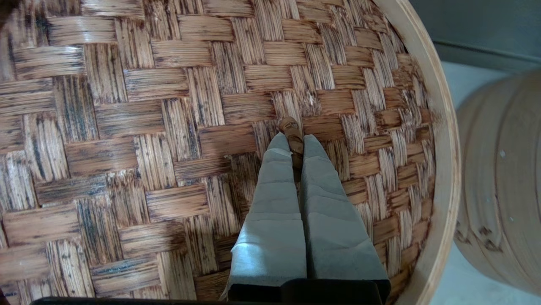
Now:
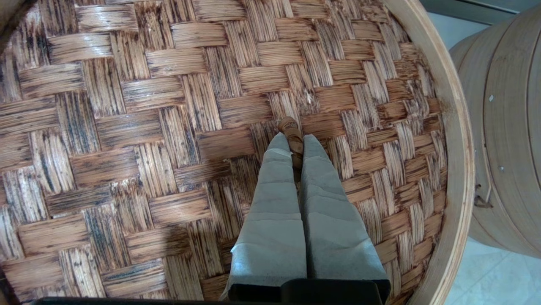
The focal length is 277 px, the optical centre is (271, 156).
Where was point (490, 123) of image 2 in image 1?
[501, 175]
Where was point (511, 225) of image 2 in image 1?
[520, 270]
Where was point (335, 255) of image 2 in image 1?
on the gripper
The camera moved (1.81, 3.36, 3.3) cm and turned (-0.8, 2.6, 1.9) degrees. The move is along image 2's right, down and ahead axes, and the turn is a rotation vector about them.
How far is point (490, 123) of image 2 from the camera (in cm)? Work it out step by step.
Same point in image 1: (501, 175)
Lens distortion: small
With the camera's turn undone = (501, 175) rotated by (0.8, -2.6, -1.9) degrees = (481, 163)
Shift in y = 163 − 123 = 40 px
Pixels from centre = 163 − 156 = 7 px
Depth = (focal length × move down − pixels from centre × move ahead) / shift = (277 × 3.36 − 7 × 3.3) / 40 = (930.72 − 23.1) / 40 = 907.62 / 40 = 22.7 cm
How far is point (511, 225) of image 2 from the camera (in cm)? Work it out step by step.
Same point in image 1: (520, 270)
Lens distortion: small
With the camera's turn undone = (520, 270) rotated by (0.8, -2.6, -1.9) degrees = (500, 254)
Shift in y = 254 − 225 = 29 px
Pixels from centre = 254 − 156 = 98 px
Depth = (focal length × move down − pixels from centre × move ahead) / shift = (277 × 3.36 − 98 × 3.3) / 29 = (930.72 − 323.4) / 29 = 607.32 / 29 = 20.9 cm
